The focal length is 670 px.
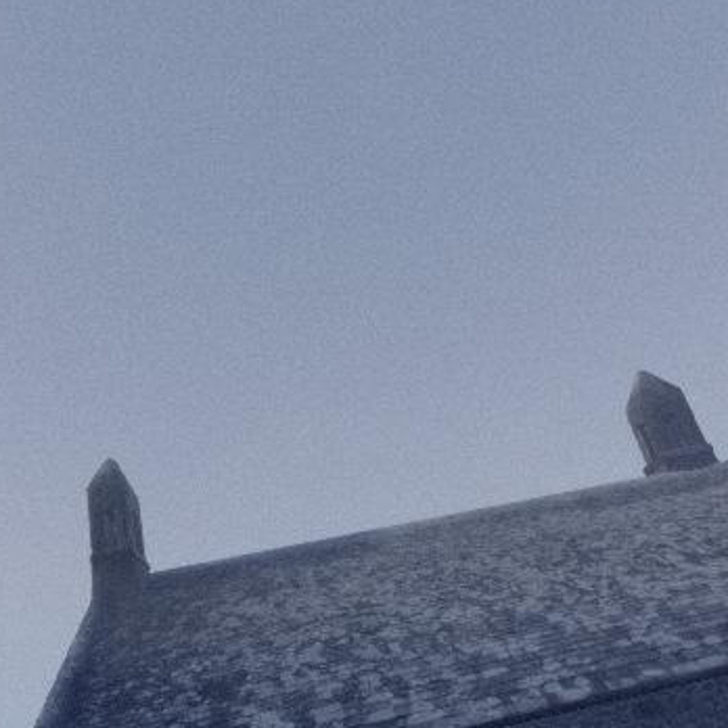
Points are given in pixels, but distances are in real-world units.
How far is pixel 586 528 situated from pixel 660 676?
6.96m

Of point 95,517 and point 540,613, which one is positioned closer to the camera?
point 540,613

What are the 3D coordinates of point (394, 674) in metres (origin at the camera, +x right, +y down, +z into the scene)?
(0.67, 6.92, 13.78)

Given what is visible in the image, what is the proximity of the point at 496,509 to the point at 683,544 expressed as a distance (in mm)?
5591

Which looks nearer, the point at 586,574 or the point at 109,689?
the point at 109,689

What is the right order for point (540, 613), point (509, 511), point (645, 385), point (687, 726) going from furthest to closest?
point (645, 385)
point (509, 511)
point (540, 613)
point (687, 726)

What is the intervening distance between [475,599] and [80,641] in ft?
33.7

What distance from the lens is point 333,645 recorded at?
593 inches

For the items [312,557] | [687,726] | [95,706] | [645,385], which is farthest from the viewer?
[645,385]

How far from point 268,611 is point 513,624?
6313 mm

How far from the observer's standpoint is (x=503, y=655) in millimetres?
14017

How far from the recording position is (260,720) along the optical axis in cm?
1280

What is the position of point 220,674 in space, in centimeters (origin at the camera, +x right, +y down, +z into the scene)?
(-334, 730, 1443)

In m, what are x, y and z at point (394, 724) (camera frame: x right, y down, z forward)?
(0.60, 7.24, 12.29)

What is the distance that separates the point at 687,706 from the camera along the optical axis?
12.7 m

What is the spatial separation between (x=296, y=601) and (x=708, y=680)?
9810 millimetres

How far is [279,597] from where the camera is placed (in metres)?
17.4

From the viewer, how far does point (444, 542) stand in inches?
775

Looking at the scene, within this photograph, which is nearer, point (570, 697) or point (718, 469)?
point (570, 697)

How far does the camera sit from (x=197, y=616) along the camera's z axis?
17.0 m

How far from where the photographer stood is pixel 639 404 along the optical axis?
79.2 feet

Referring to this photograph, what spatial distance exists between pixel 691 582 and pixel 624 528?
344cm

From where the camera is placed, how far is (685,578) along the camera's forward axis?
1619 cm
